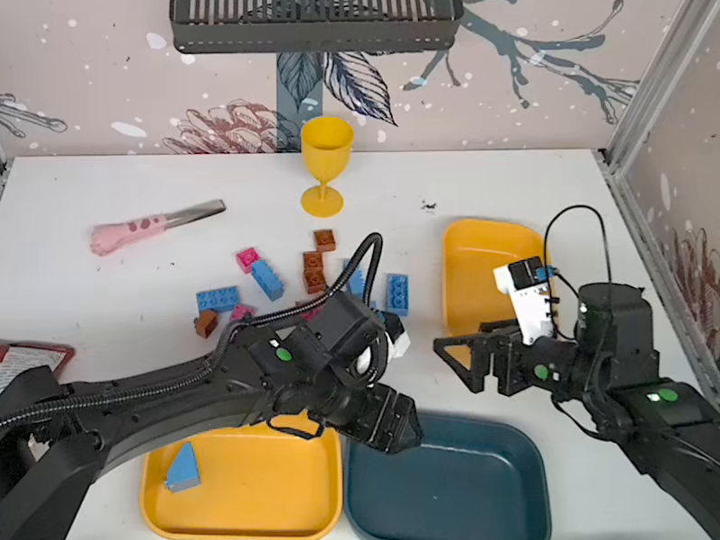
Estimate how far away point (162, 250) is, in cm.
111.3
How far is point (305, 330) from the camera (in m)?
0.662
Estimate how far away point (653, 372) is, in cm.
63.3
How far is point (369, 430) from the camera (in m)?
0.700
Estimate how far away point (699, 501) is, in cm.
52.6
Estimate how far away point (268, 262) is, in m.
1.088
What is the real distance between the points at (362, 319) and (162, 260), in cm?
53.1
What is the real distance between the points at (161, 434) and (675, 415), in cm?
44.6
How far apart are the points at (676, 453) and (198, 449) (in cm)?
56.1
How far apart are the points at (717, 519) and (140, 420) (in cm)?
45.4
